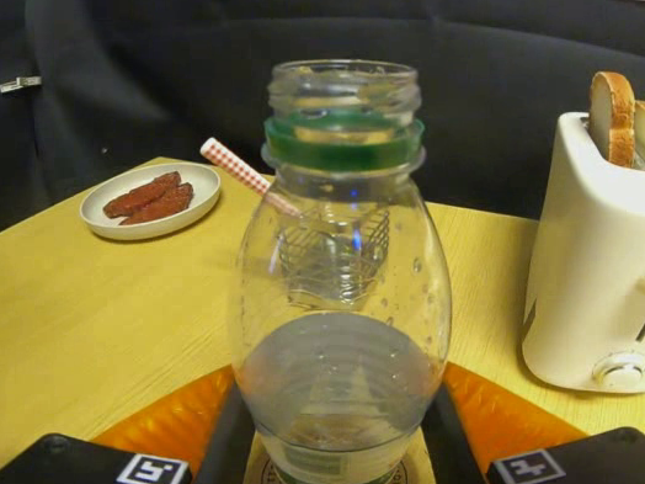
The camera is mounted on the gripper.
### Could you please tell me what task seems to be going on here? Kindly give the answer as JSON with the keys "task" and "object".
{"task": "holding or grasping an object with a gripper", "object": "clear bottle"}

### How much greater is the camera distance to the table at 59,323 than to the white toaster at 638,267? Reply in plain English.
About 0.168 m further away.

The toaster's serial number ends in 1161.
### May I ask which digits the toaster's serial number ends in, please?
The toaster's serial number ends in 1161.

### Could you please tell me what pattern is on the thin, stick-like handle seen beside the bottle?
It has a red and white checked pattern.

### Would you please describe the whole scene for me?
A gripper with orange fingers is around a clear bottle with a green ring at its neck, above a light wood-look table. A pale dish with reddish-brown pieces of what looks like meat sits to the left, and a white toaster with bread sticking out stands to the right. Dark fabric hangs behind the table.

